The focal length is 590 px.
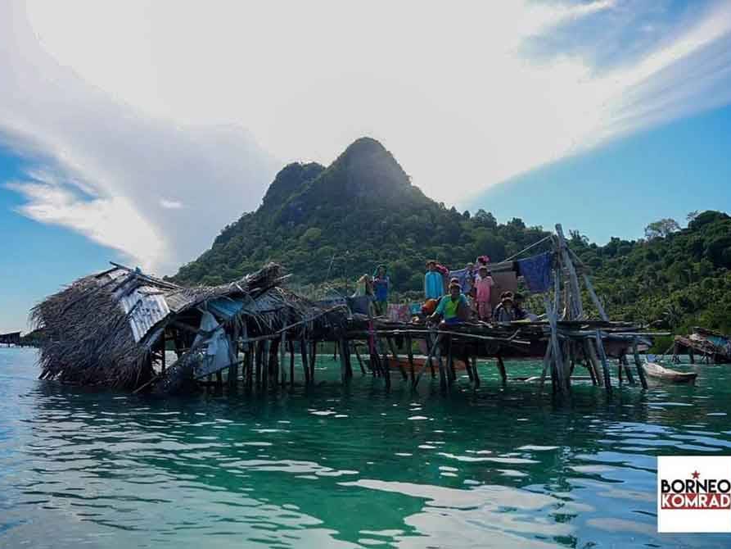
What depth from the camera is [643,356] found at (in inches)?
1707

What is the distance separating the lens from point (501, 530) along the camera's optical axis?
471 centimetres

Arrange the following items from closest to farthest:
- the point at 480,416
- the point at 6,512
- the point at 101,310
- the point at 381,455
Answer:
the point at 6,512 → the point at 381,455 → the point at 480,416 → the point at 101,310

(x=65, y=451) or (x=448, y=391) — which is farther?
(x=448, y=391)

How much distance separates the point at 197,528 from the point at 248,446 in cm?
337

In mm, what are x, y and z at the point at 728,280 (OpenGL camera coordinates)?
(28360, -484, -46905)

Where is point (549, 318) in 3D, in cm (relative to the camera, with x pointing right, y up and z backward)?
(415, -99, -1342)

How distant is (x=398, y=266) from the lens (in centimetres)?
5907

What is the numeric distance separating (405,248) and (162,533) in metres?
60.7

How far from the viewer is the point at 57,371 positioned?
18.9 metres

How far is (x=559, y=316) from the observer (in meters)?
16.3

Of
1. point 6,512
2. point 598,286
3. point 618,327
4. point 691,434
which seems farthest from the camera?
point 598,286

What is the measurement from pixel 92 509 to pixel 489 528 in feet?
11.2

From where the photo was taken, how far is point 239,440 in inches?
334

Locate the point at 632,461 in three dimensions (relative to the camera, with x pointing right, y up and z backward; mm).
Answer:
(3156, -2214, -7064)

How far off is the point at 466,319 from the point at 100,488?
10.5 m

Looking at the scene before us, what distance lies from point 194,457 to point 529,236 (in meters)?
65.9

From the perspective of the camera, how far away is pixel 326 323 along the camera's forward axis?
1712 centimetres

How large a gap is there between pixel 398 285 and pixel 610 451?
162ft

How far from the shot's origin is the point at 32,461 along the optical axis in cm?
696

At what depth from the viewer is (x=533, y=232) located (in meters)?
71.2

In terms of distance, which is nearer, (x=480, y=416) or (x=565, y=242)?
(x=480, y=416)
